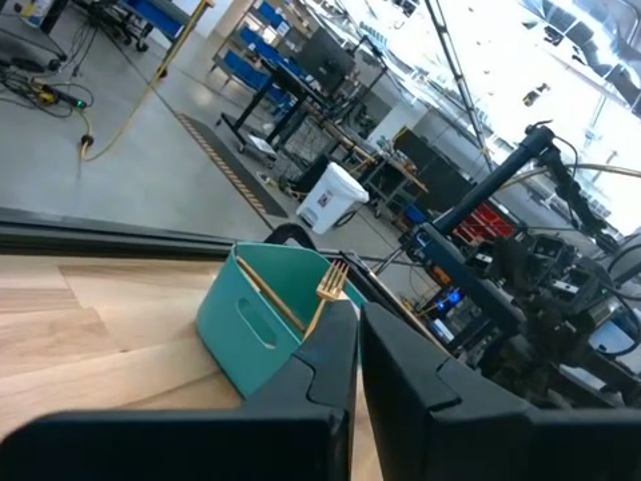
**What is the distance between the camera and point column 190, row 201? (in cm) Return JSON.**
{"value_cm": 301.8}

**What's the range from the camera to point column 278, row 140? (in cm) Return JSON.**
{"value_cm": 522.4}

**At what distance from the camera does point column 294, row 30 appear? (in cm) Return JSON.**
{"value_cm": 449.1}

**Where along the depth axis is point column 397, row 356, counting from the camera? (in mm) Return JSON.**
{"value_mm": 75}

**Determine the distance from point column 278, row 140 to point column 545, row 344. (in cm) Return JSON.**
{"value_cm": 481.5}

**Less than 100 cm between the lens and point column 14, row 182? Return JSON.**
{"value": false}

